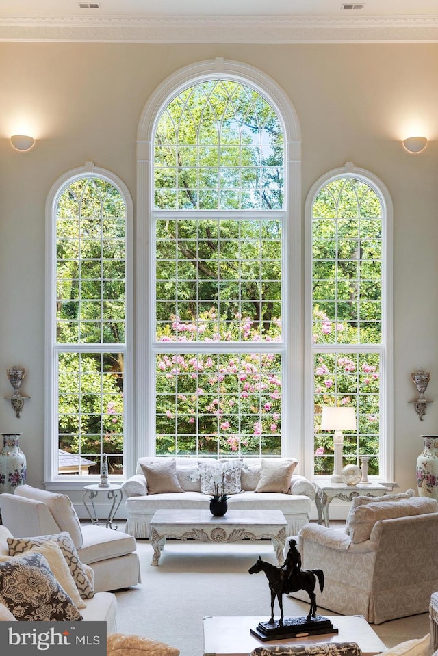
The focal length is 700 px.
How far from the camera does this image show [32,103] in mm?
7832

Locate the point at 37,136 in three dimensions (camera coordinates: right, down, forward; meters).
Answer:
(-2.04, -2.16, 7.85)

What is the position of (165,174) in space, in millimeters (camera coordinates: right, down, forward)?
(-618, -1771, 8000)

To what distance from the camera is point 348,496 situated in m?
6.86

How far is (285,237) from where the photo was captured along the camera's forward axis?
789cm

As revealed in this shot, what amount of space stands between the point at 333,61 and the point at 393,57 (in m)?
0.68

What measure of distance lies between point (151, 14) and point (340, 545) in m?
5.88

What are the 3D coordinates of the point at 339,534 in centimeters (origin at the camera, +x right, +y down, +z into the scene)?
(86, 148, 497)

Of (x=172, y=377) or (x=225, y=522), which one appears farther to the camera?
(x=172, y=377)

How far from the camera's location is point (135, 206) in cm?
785

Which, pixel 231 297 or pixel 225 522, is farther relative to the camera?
pixel 231 297

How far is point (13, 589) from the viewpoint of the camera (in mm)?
3029

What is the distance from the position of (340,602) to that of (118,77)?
19.5ft

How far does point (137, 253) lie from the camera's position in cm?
782

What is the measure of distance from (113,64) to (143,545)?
5.21m

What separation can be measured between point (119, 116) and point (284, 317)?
2.93 metres

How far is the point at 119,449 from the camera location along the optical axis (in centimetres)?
780

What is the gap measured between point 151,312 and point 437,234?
3332 mm

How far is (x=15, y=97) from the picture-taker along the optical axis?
7828 millimetres

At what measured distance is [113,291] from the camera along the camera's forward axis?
7898 millimetres

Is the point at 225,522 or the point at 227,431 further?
the point at 227,431
